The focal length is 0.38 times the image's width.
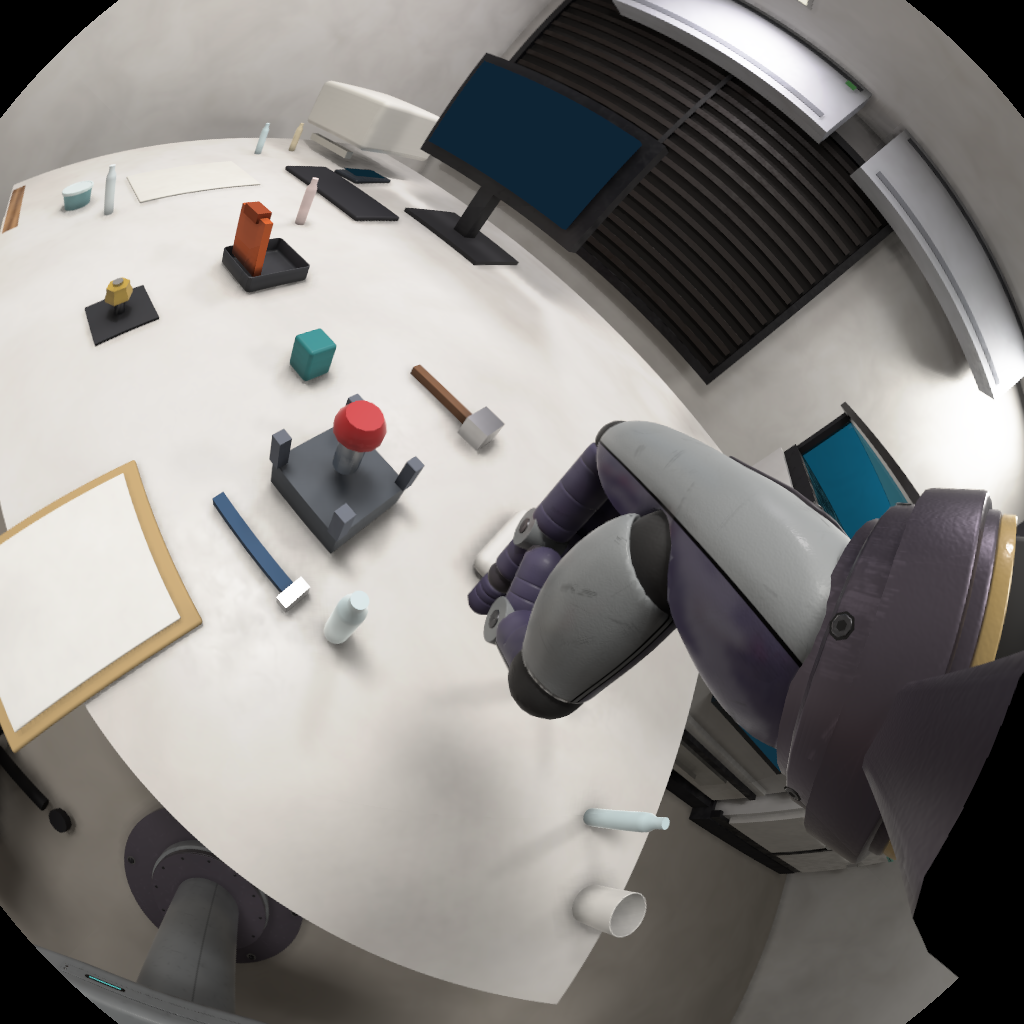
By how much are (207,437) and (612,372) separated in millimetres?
1103

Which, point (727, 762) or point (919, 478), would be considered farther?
point (919, 478)

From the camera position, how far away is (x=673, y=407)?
134.8 cm

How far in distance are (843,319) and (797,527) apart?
2769mm

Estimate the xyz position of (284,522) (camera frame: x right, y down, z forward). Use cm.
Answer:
(-26.5, 1.2, 40.0)

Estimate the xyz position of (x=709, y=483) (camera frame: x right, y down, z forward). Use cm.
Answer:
(4.1, -0.6, 7.3)

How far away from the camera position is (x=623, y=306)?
2294 mm

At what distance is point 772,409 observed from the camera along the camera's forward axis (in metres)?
2.133

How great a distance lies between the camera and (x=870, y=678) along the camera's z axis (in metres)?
0.028

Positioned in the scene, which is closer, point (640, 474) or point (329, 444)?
point (640, 474)

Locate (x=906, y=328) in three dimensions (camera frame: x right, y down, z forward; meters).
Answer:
(2.456, -1.142, 1.319)

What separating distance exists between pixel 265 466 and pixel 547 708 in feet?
1.510

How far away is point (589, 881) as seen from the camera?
1.174 feet

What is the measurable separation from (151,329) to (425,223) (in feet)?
3.125

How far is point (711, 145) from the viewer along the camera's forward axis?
1.335 meters

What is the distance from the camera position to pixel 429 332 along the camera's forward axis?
726mm

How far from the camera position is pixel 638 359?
1.398 m

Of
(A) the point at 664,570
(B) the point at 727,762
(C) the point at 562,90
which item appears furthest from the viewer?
(B) the point at 727,762

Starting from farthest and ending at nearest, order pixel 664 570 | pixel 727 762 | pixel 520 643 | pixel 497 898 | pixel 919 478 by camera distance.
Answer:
1. pixel 919 478
2. pixel 727 762
3. pixel 497 898
4. pixel 520 643
5. pixel 664 570

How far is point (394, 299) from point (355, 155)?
4.343 feet

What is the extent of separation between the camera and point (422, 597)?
1.507 ft

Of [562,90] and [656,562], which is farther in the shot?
[562,90]

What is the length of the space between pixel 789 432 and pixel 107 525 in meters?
3.037
